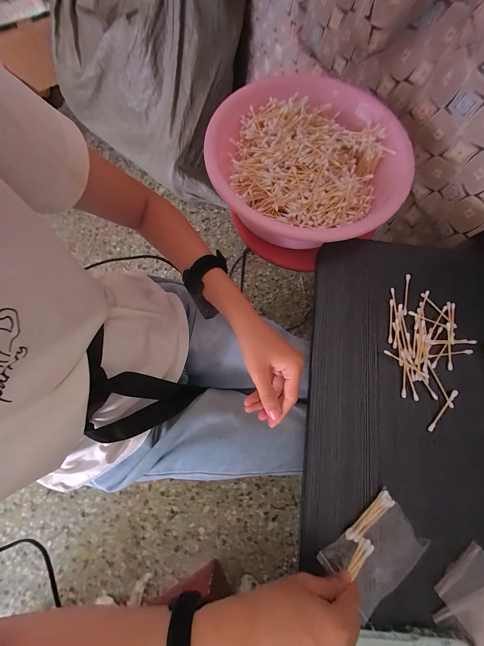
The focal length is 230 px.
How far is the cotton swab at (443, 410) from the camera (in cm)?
32.6
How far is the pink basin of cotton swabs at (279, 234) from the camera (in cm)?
42.8
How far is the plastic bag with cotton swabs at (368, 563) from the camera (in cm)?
27.9
